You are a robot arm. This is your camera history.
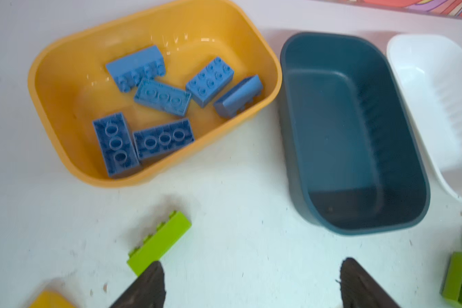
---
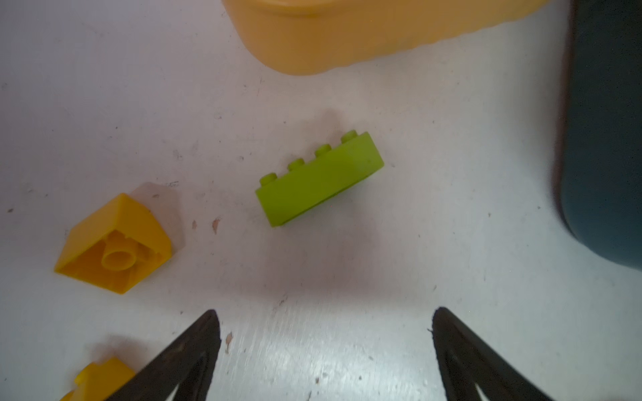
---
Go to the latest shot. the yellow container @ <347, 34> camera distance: 109 mm
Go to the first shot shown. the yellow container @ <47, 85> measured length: 247 mm
